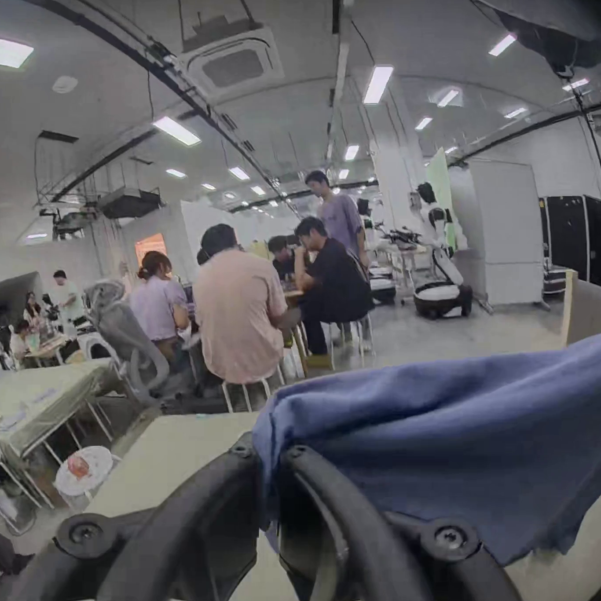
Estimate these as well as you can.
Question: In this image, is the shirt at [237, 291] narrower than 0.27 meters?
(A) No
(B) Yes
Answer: A

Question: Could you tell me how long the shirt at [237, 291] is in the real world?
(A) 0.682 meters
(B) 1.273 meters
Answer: A

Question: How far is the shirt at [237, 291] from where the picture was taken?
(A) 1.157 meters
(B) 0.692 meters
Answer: A

